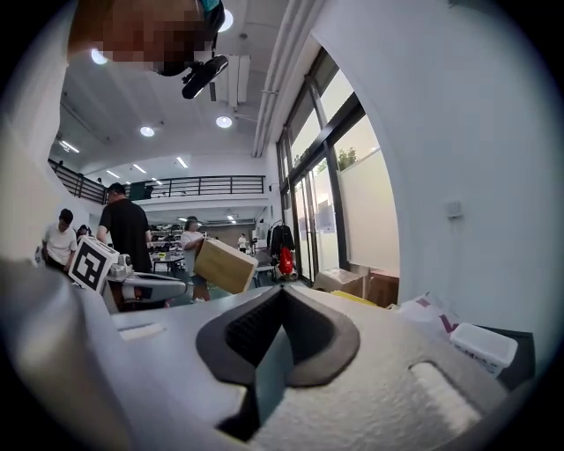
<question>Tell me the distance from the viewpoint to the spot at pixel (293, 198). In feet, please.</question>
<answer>approx. 10.6 ft</answer>
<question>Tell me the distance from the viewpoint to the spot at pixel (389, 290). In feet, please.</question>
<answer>approx. 3.7 ft</answer>
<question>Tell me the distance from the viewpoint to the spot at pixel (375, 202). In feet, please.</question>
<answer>approx. 3.9 ft</answer>
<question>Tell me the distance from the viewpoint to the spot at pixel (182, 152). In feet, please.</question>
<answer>approx. 14.0 ft</answer>
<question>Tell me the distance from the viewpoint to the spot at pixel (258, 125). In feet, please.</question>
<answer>approx. 12.1 ft</answer>
